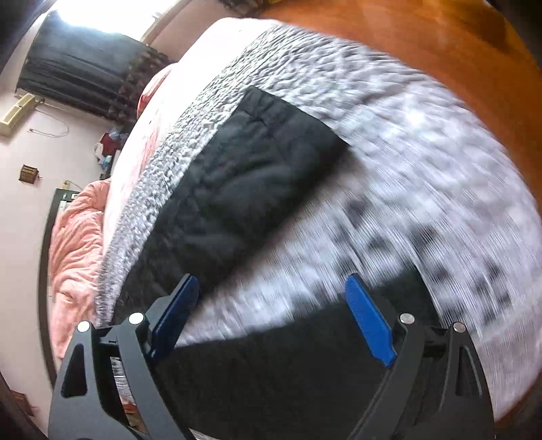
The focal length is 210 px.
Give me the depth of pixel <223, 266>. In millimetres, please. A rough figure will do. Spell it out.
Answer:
Two hundred thirty-one millimetres
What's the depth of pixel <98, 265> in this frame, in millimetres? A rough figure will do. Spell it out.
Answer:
Eight hundred fifty-three millimetres
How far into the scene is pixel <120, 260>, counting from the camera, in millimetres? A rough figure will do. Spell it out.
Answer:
Six hundred fourteen millimetres
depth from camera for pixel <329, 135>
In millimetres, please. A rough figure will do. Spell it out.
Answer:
One hundred eighty-six millimetres
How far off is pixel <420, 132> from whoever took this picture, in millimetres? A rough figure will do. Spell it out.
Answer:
One hundred forty-two millimetres
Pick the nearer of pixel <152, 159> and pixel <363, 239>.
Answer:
Pixel <363, 239>
